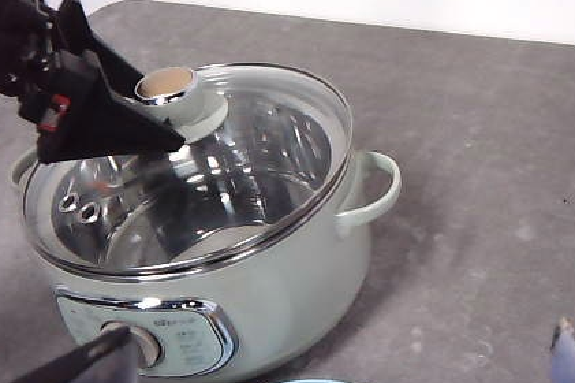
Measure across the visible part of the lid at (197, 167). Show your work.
Physical size ≈ 21.8 cm
Edges: (27, 183), (347, 154)
Size in pixels = √((347 − 27)² + (183 − 154)²) = 321 px
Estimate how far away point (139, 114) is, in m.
0.390
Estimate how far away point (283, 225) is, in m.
0.381
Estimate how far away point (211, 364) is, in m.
0.402
